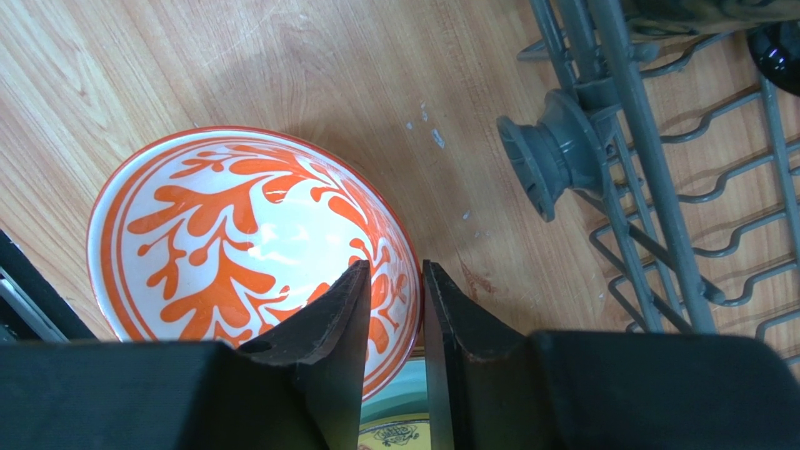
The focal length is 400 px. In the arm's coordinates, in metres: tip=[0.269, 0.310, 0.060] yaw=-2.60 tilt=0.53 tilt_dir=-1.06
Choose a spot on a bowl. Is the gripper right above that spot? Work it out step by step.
Bowl: pixel (244, 254)
Spot straight below the gripper: (393, 269)
Gap right in the picture: about -0.065 m
Gap up in the picture: about -0.004 m
Picture right, in the arm's axes = (cos(yaw), sin(yaw)) = (cos(-2.60), sin(-2.60)) = (-0.857, -0.516)
Picture up, in the arm's axes = (-sin(yaw), cos(yaw)) = (0.516, -0.857)
Move = gap right * picture right + gap up * picture up = -0.065 * (-0.857, -0.516) + (-0.004) * (0.516, -0.857) = (0.054, 0.037) m
Target = tip + move = (0.269, 0.310) + (0.054, 0.037) = (0.323, 0.347) m
Length of the move = sqrt(0.054^2 + 0.037^2) = 0.065 m
Lined up (within 0.02 m)? 0.065 >= 0.02, so no
